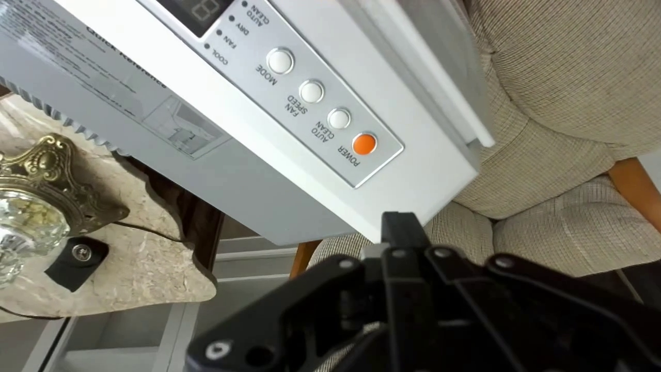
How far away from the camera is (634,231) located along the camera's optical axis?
2.345 ft

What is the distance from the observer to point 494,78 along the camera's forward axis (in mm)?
669

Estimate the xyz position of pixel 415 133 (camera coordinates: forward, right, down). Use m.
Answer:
(0.257, 0.056, -0.037)

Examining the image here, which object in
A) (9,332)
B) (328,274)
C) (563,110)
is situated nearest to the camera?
(328,274)

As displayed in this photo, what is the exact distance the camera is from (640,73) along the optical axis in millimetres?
611

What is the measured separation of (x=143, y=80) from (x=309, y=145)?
0.110m

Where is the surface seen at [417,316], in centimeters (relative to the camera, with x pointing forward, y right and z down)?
(8.9, 2.0, 3.0)

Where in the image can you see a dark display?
(199, 13)

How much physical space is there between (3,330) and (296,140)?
5.346 ft

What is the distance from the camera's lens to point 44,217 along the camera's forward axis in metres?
0.551

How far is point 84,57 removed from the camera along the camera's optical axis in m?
0.227

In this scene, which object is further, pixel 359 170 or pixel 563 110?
pixel 563 110

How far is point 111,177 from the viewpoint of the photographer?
601 millimetres

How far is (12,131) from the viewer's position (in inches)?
21.13

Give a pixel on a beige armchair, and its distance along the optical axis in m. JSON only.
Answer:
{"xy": [558, 129], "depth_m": 0.731}

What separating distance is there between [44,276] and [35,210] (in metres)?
0.329

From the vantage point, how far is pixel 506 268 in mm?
117

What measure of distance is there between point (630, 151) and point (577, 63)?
0.302 m

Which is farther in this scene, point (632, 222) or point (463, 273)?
point (632, 222)
